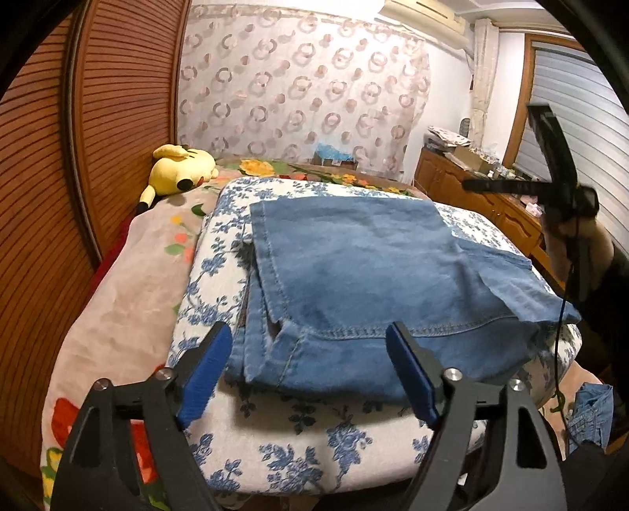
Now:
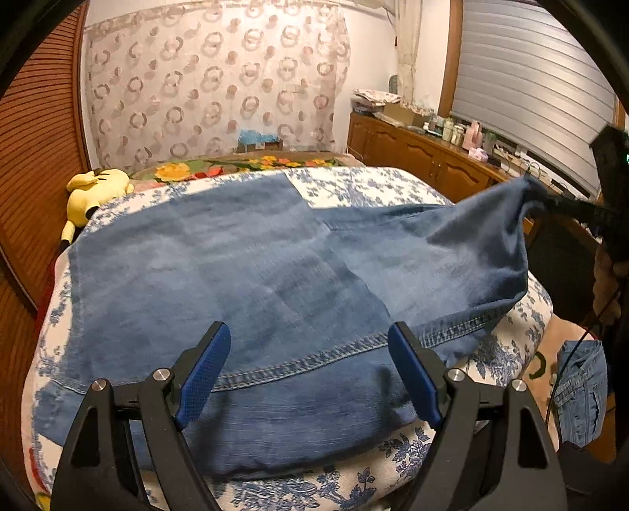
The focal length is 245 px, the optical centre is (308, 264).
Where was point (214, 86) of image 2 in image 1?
[301, 95]
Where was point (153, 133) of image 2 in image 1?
[234, 126]
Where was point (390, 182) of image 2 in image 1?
[477, 224]
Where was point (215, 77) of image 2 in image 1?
[303, 86]
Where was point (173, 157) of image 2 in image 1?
[250, 153]
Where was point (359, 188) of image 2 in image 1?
[459, 225]
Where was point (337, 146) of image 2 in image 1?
[405, 178]
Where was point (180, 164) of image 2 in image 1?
[264, 162]
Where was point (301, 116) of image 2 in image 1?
[378, 142]
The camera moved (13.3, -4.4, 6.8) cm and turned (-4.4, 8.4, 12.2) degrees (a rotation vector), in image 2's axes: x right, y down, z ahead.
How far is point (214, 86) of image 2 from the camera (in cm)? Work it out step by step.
In image 1: (301, 95)
Lens distortion: too large to triangulate
Depth: about 135.4 cm
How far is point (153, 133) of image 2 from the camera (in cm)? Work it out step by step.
In image 1: (234, 126)
Lens distortion: too large to triangulate
Depth: about 138.3 cm
